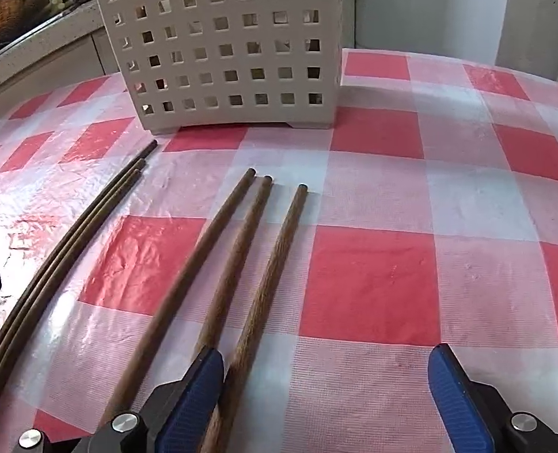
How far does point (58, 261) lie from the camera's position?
17.7cm

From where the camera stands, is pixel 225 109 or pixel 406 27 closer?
pixel 225 109

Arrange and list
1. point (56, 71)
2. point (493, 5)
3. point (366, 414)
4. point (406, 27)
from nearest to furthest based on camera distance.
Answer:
point (366, 414) → point (493, 5) → point (56, 71) → point (406, 27)

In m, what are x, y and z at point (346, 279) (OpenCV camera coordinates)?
(0.029, 0.022, 0.147)

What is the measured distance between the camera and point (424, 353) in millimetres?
120

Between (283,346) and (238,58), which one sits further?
(238,58)

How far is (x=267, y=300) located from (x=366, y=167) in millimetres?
98

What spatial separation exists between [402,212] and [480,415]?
4.54 inches

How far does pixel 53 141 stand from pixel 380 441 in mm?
360

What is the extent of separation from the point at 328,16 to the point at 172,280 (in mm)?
156

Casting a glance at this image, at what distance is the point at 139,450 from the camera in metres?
0.066

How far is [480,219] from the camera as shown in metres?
0.160

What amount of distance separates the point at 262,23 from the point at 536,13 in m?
0.406

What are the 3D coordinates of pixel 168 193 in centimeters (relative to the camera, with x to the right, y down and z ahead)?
(-6.5, -2.0, 20.2)

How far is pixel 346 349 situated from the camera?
127mm

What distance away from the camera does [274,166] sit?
205 millimetres

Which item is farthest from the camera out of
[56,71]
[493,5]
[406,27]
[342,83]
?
[406,27]

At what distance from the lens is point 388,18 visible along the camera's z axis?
1.681 feet

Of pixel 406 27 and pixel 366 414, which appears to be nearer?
pixel 366 414

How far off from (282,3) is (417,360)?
0.607 ft

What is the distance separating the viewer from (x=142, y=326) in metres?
0.145

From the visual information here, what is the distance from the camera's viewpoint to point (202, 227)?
0.589 feet

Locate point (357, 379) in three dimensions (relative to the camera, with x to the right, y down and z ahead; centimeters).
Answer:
(2.8, 5.5, 11.8)
